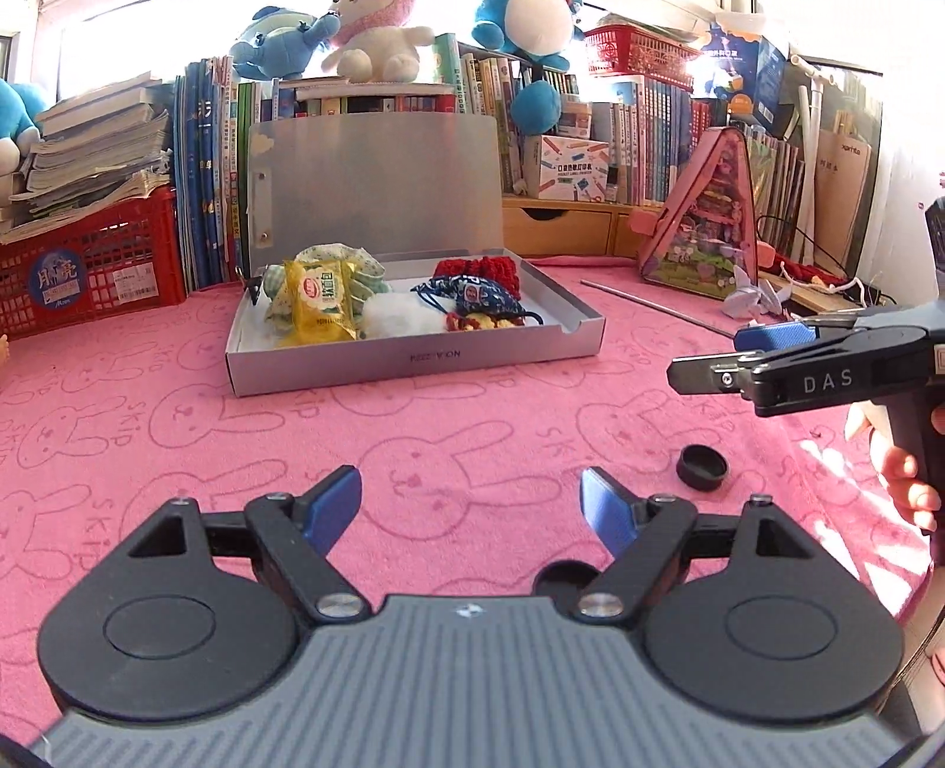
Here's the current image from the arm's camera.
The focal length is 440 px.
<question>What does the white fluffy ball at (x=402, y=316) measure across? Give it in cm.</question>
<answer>6.0</answer>
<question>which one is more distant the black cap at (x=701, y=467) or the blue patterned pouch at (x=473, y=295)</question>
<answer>blue patterned pouch</answer>
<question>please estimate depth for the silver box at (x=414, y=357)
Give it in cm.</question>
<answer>31.7</answer>
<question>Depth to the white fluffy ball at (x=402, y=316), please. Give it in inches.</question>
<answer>13.0</answer>
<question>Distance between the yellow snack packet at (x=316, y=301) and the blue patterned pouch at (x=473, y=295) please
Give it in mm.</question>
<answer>126</answer>
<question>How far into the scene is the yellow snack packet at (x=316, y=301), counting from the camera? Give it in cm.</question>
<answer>31.5</answer>
